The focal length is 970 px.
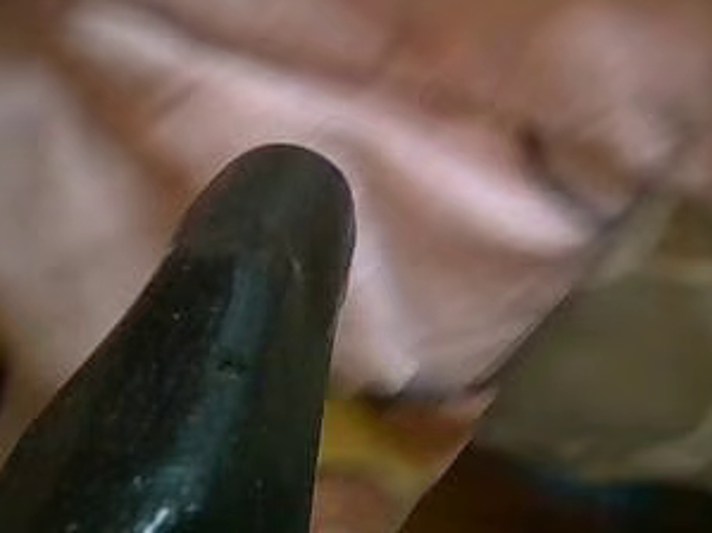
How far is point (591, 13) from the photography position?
0.692 feet

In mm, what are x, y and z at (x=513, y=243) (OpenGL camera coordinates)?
(37, 5, -223)

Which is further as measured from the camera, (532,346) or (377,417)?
(532,346)

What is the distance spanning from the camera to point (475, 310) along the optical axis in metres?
0.224

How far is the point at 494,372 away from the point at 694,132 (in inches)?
2.98

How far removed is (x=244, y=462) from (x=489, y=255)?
0.528ft

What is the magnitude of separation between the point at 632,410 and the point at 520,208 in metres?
0.091

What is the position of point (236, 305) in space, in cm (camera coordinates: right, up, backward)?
(-0.8, -0.3, -7.1)

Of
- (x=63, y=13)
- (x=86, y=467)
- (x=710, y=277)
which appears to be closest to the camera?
(x=86, y=467)

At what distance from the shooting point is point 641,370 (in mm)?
268

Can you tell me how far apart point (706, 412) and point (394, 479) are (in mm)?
102

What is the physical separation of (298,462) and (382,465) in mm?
150

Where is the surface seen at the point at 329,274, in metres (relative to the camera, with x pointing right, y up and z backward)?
(-0.002, -0.001, -0.094)

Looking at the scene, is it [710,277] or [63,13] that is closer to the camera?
[63,13]

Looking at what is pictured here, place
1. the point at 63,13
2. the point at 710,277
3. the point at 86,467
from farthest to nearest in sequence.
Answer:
the point at 710,277, the point at 63,13, the point at 86,467

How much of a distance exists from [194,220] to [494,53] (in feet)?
0.470

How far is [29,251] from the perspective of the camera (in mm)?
216

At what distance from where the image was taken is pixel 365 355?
21.8 centimetres

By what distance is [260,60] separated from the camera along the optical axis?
209 mm

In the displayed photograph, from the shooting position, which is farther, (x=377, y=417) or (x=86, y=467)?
(x=377, y=417)

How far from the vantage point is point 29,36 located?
20.3 centimetres

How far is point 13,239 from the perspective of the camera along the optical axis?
8.49 inches

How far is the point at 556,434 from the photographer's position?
297 millimetres
